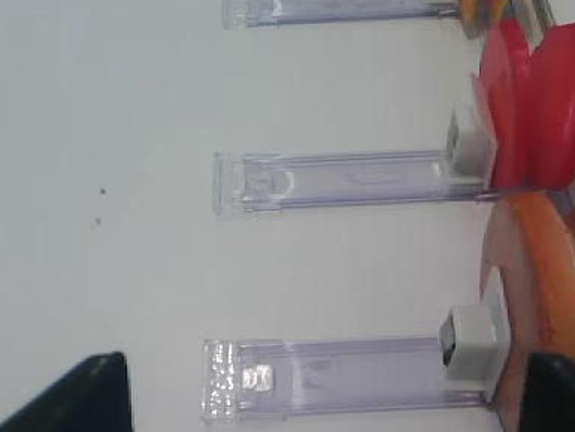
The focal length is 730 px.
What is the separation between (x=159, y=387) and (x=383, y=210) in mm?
145

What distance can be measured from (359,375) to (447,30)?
24.3 cm

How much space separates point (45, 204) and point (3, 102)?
90 mm

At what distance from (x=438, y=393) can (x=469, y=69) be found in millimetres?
211

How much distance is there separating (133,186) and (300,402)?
15.7 cm

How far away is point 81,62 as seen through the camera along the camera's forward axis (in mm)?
472

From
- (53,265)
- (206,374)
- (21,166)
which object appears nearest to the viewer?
(206,374)

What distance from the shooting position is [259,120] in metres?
0.43

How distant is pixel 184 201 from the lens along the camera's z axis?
39.9 centimetres

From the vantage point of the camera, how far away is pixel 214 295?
1.192 feet

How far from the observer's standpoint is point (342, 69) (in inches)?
17.82

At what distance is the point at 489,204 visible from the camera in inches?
15.18

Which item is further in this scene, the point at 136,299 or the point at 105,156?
the point at 105,156

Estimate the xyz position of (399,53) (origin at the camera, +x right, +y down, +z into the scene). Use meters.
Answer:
(0.070, -0.102, 0.457)

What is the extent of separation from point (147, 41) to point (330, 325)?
9.42 inches

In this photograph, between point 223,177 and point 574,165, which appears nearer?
point 574,165

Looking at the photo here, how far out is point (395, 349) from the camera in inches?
13.32

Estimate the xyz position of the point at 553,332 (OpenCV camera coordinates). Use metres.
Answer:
(0.088, 0.038, 0.239)

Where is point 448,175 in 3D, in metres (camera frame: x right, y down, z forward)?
(0.087, -0.022, 0.389)

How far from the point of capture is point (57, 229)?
394 millimetres

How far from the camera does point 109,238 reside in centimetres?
38.8

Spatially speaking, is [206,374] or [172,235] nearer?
[206,374]

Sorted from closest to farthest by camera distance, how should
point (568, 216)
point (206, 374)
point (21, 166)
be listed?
point (568, 216) < point (206, 374) < point (21, 166)
